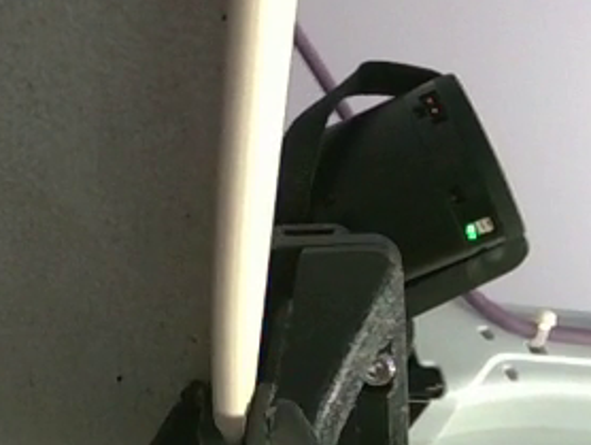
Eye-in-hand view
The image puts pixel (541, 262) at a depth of 0.78 meters.
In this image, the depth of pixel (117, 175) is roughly 0.09 meters.
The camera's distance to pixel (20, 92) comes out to 0.09 meters.
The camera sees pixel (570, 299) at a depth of 0.79 meters.
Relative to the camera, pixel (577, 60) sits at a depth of 0.76 meters.
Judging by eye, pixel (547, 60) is 0.77 meters from the camera.
